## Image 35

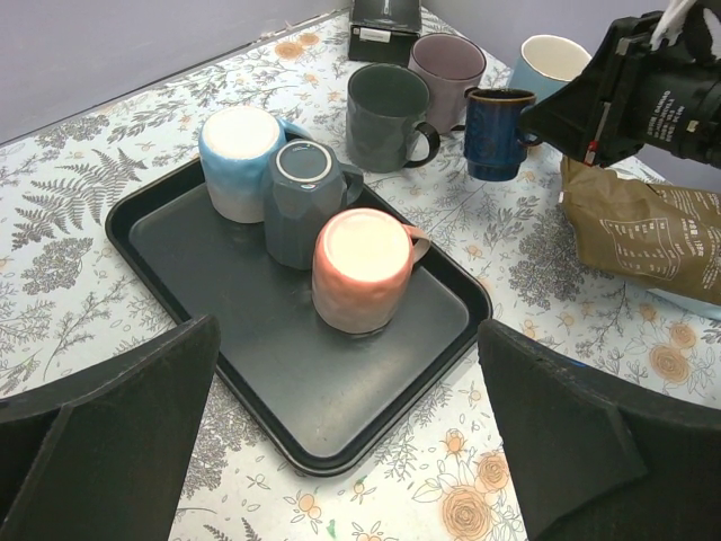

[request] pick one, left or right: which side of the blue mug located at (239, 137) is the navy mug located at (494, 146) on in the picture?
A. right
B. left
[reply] A
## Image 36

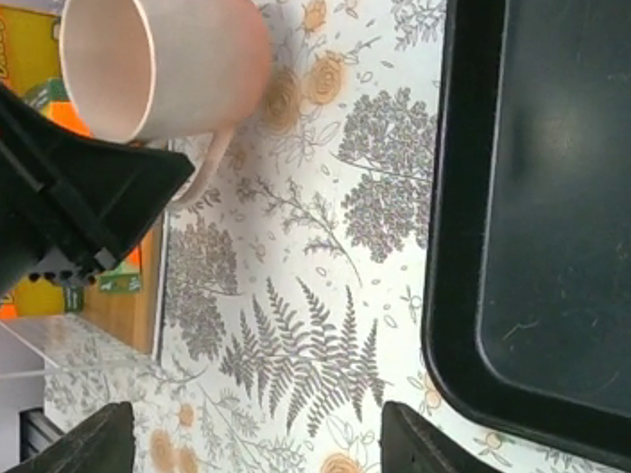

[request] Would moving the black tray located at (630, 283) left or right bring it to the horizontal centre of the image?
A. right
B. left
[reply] B
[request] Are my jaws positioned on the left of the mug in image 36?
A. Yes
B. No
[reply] B
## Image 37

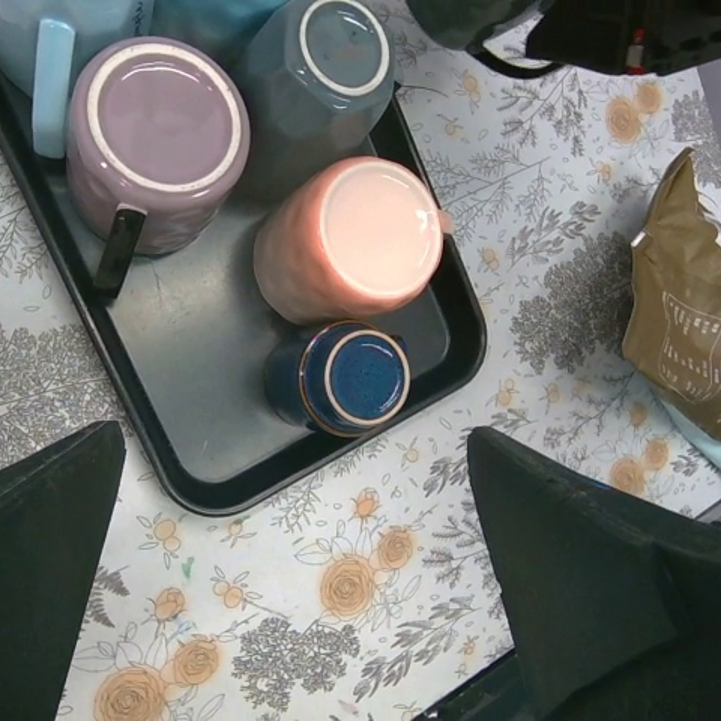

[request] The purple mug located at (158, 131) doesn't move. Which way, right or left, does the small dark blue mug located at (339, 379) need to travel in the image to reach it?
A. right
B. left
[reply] B
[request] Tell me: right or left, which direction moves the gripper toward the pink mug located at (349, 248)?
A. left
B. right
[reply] B
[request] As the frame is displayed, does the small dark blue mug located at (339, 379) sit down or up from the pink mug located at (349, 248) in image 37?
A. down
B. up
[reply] A
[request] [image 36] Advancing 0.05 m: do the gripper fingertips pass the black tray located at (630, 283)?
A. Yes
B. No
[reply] B
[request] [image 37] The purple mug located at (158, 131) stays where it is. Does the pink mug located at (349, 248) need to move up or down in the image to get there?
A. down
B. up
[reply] B
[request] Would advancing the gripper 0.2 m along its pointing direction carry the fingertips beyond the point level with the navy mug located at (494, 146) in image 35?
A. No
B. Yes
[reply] A
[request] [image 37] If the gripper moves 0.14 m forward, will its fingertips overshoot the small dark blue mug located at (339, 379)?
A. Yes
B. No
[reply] A
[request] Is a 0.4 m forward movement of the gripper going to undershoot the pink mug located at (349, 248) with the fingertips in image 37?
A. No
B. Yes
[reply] A
